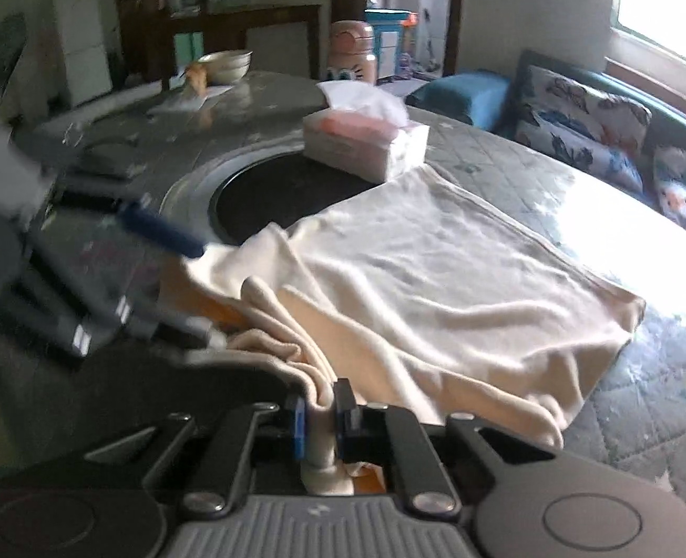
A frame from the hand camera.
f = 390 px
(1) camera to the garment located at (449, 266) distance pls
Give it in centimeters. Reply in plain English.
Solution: From the viewpoint of this photo, the garment located at (449, 266) is 31.1 cm away.
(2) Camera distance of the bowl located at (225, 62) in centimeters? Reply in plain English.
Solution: The bowl located at (225, 62) has a depth from the camera of 72.4 cm.
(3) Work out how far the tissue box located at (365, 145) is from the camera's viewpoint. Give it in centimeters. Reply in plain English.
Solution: The camera is separated from the tissue box located at (365, 145) by 39.5 cm.
